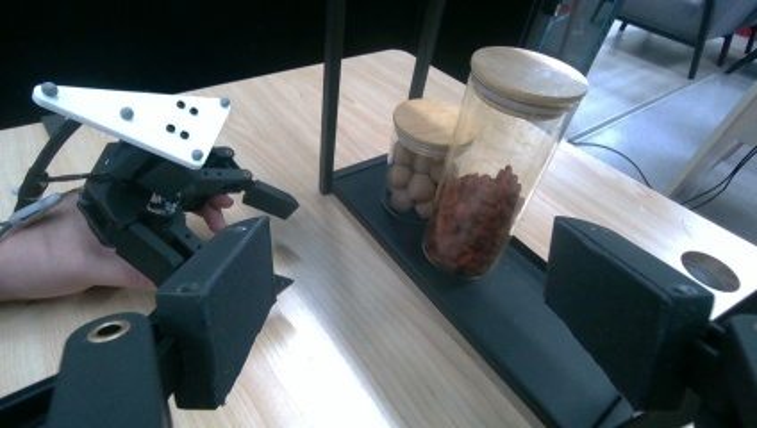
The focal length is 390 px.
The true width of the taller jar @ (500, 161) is 6.0 centimetres.
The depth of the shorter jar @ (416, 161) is 30.1 centimetres.
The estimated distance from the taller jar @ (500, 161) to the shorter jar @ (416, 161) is 8.3 centimetres.
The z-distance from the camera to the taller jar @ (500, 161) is 23.1 centimetres.
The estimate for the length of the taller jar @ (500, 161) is 16.1 centimetres.
